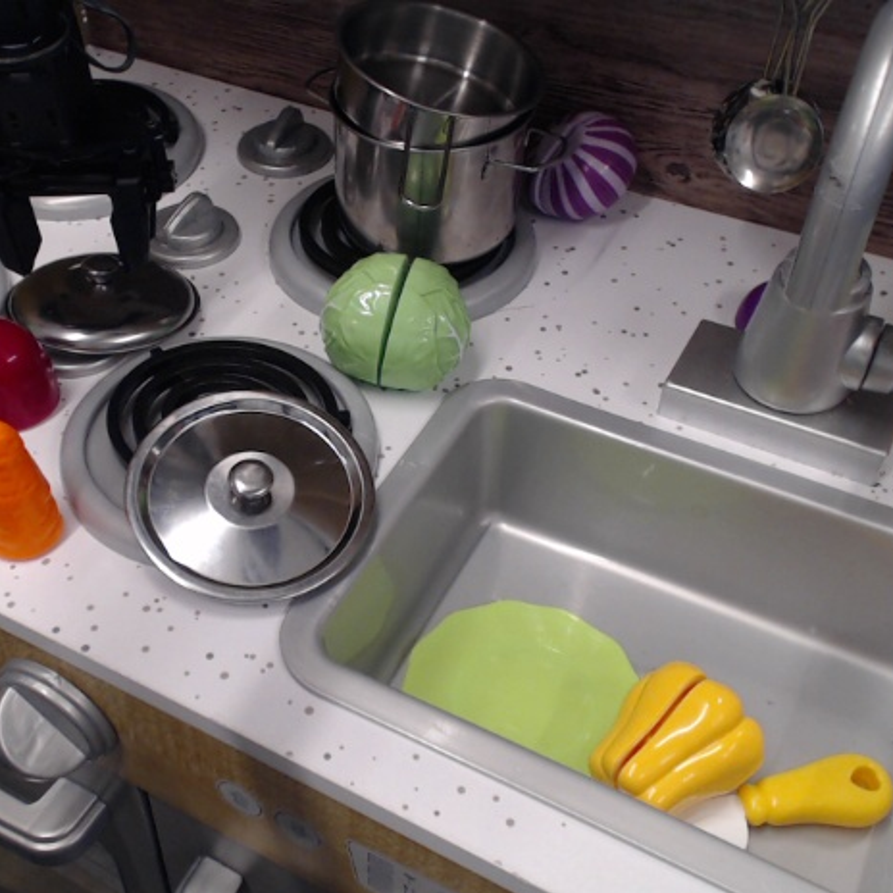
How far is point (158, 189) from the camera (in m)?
0.507
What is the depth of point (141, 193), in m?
0.500
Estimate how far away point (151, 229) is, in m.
0.541
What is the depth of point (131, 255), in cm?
52.4
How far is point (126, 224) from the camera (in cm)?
51.0
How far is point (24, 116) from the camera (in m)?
0.478
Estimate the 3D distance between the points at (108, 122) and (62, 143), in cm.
2.5
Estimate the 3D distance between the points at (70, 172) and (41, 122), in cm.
3.3
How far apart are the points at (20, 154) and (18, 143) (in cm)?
0.5
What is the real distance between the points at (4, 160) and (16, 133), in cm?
3.8
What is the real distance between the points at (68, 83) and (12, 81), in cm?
2.4
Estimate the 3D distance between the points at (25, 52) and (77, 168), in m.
0.065
